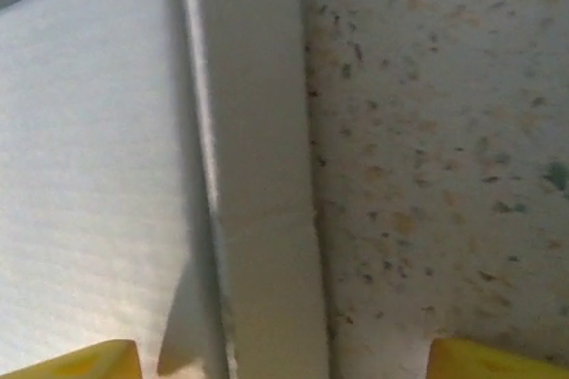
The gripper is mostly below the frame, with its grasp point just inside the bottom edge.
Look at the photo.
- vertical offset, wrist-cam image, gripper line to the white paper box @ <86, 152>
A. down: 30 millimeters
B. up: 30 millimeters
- B
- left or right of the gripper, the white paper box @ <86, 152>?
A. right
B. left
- B
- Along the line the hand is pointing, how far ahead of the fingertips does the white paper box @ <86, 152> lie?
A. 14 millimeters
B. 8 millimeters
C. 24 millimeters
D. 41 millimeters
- C
